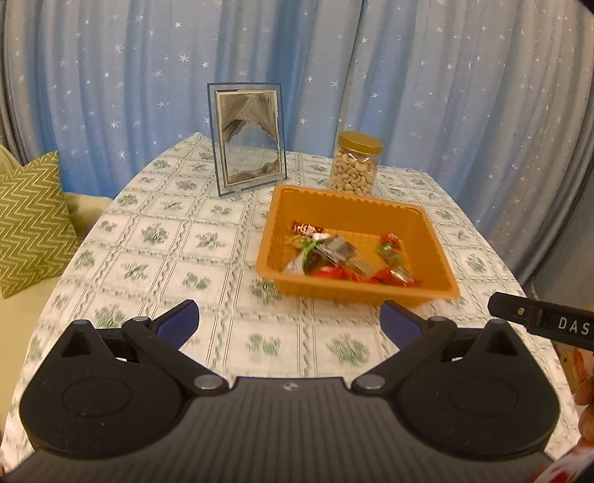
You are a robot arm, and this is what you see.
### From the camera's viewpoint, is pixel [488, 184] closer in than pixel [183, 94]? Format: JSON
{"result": false}

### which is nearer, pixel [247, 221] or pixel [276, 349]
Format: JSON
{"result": "pixel [276, 349]"}

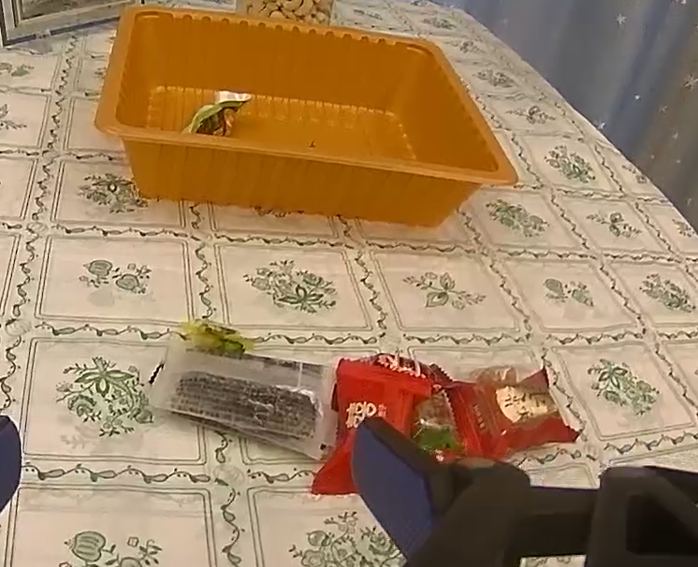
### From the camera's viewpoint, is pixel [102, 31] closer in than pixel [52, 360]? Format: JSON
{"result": false}

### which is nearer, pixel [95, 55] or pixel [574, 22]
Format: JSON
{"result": "pixel [95, 55]"}

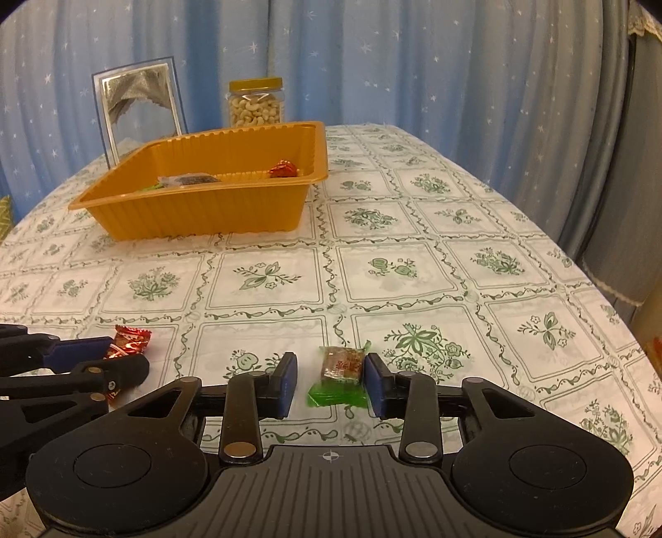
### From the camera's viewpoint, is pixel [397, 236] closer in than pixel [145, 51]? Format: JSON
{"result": true}

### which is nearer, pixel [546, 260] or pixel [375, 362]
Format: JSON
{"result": "pixel [375, 362]"}

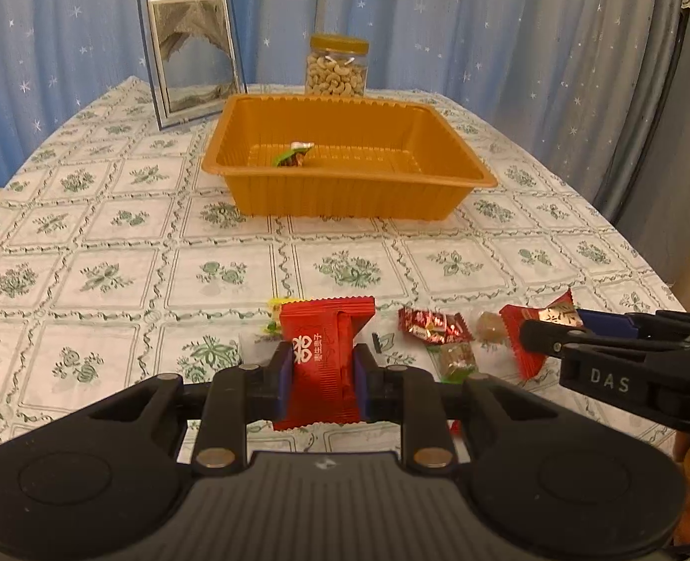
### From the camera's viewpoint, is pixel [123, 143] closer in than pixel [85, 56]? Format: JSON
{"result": true}

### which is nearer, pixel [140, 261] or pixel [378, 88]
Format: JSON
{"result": "pixel [140, 261]"}

